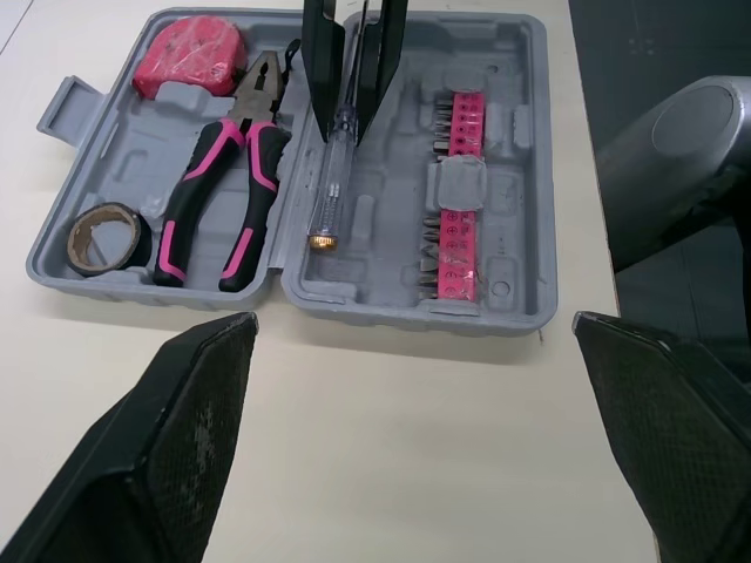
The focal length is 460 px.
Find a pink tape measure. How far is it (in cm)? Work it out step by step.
Pixel: (188, 58)
Opposite edges: (144, 58), (246, 55)
Apparent size = √((246 - 144)² + (58 - 55)²) = 102 px
Physical size ≈ 6.0 cm
Distance from the camera = focal length × physical size / apparent size = 460 × 6.0 / 102 = 27.1 cm
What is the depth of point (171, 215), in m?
0.223
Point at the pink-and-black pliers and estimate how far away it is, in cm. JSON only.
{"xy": [196, 188], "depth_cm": 23.2}
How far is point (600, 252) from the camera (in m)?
0.224
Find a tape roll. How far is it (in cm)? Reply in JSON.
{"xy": [105, 237], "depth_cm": 23.1}
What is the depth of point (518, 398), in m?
0.196
